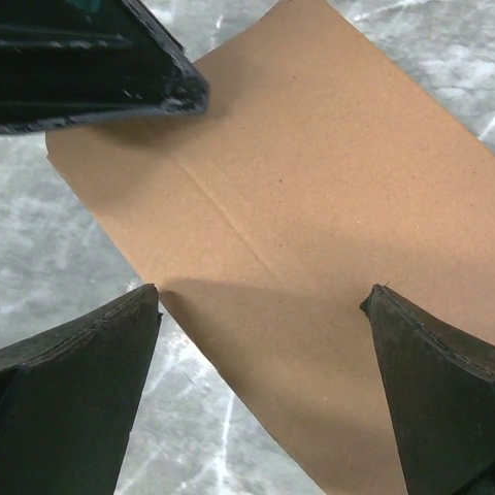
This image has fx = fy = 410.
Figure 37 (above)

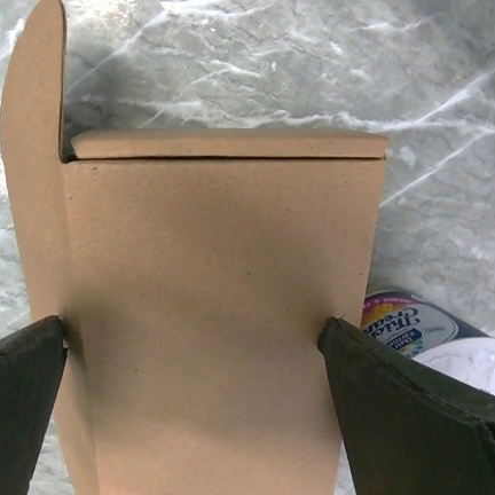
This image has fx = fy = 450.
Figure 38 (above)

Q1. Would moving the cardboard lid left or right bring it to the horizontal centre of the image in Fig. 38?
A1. right

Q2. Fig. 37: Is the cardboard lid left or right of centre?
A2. right

